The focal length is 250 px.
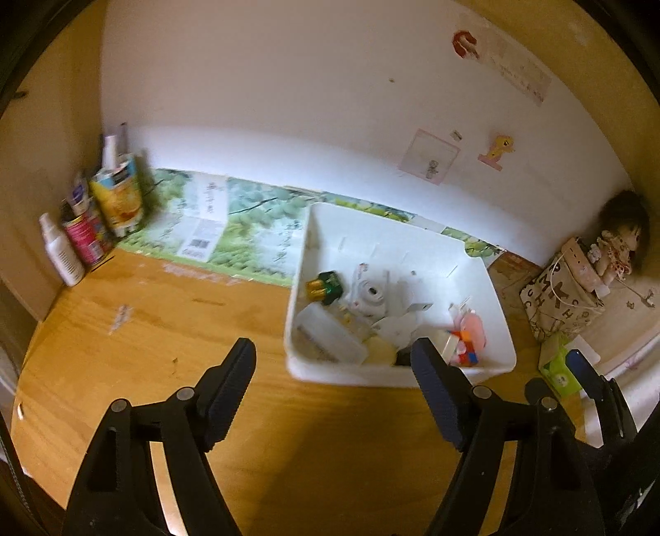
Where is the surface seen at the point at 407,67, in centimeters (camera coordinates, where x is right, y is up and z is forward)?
(9.3, 25.0, 21.7)

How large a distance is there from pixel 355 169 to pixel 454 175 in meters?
0.149

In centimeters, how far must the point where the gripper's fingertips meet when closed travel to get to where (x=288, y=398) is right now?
17.9

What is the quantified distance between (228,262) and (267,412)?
224 mm

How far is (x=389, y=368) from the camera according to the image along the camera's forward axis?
22.8cm

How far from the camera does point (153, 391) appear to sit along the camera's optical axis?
220 mm

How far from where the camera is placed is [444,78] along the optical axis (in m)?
0.218

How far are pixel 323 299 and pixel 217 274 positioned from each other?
0.161 metres

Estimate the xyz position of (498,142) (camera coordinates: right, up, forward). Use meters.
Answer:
(0.237, 0.188, 0.262)

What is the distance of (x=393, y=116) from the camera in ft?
0.891

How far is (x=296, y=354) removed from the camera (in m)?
0.217

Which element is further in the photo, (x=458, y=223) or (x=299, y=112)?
(x=458, y=223)

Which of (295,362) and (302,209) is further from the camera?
(302,209)

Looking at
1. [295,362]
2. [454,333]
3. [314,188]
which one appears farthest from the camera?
[314,188]

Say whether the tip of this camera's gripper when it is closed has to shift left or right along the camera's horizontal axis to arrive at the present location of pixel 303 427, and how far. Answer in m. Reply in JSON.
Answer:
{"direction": "left", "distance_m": 0.030}

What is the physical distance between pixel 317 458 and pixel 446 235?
39.0 cm

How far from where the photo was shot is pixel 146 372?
0.754 ft

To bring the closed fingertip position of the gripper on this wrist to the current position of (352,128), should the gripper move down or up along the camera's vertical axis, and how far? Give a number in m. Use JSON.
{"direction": "up", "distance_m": 0.225}

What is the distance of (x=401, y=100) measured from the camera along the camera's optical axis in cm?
25.3

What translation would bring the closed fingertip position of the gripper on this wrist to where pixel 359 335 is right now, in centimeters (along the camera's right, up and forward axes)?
(3.7, -4.1, 18.5)

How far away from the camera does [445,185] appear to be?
339mm

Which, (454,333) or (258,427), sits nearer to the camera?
(258,427)

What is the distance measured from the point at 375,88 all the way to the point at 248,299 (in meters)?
0.324

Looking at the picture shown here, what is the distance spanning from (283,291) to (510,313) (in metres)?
0.479

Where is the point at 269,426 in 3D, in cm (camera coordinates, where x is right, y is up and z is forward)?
(-6.8, -16.7, 23.9)

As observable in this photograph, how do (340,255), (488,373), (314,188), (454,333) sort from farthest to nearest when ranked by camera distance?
(340,255)
(314,188)
(454,333)
(488,373)

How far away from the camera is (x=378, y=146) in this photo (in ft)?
1.000
